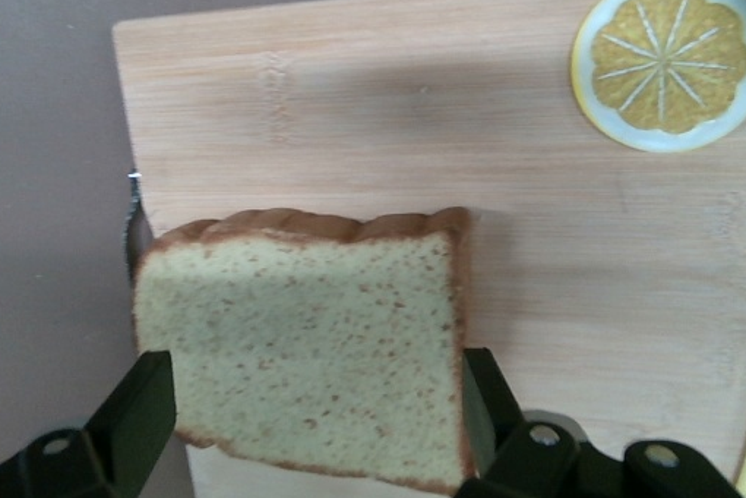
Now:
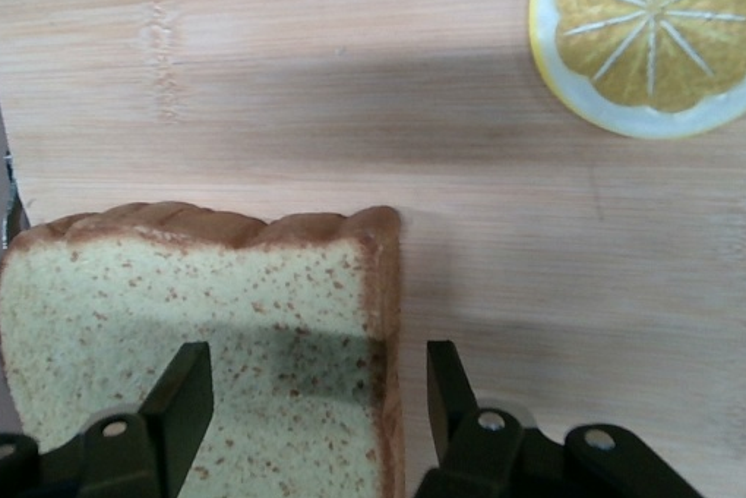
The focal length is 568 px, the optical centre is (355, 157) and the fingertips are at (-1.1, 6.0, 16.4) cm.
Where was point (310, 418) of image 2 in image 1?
[404, 373]
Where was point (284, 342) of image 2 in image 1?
[384, 314]
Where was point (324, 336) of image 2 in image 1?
[417, 307]
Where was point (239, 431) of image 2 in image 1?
[344, 387]
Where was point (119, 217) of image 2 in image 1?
[245, 222]
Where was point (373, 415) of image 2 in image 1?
[455, 367]
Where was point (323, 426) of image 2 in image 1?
[414, 379]
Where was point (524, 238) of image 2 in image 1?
[567, 227]
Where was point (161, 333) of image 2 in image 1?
[281, 312]
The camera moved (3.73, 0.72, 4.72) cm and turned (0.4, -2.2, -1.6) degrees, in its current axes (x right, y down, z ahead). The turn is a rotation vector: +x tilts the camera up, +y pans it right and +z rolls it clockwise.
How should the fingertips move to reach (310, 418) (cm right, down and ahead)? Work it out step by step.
Same point in image 1: (404, 373)
Lens distortion: small
Corrected for the turn = (404, 373) rotated by (-0.4, 2.2, 1.6) degrees = (420, 380)
Parallax in x = 420 − 310 = 110 px
Pixels from centre = 420 − 355 = 65 px
Depth = (focal length × move right − pixels from centre × move ahead) / parallax = (568 × 3.73 − 65 × 4.72) / 110 = (2118.64 − 306.8) / 110 = 1811.84 / 110 = 16.5 cm
Right of the camera = (x − centre x) × depth / focal length = (310 − 355) × 16.5 / 568 = -1.3 cm
Down from the camera = (y − centre y) × depth / focal length = (418 − 157) × 16.5 / 568 = 7.6 cm
Offset = (right, down, depth) − fingertips = (-1.3, 7.6, 16.5) − (-1.1, 6.0, 16.4) = (-0.2, 1.6, 0.1) cm
Between the fingers? maybe
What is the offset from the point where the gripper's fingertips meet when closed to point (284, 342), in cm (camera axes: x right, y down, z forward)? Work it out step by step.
Same point in image 1: (384, 314)
Lens distortion: small
Corrected for the turn = (384, 314) rotated by (-0.4, 2.2, 1.6) degrees = (402, 320)
Parallax in x = 402 − 284 = 118 px
Pixels from centre = 402 − 355 = 47 px
Depth = (focal length × move right − pixels from centre × move ahead) / parallax = (568 × 3.73 − 47 × 4.72) / 118 = (2118.64 − 221.84) / 118 = 1896.8 / 118 = 16.1 cm
Right of the camera = (x − centre x) × depth / focal length = (284 − 355) × 16.1 / 568 = -2.0 cm
Down from the camera = (y − centre y) × depth / focal length = (342 − 157) × 16.1 / 568 = 5.2 cm
Offset = (right, down, depth) − fingertips = (-2.0, 5.2, 16.1) − (-1.1, 6.0, 16.4) = (-0.9, -0.8, -0.3) cm
Between the fingers? yes
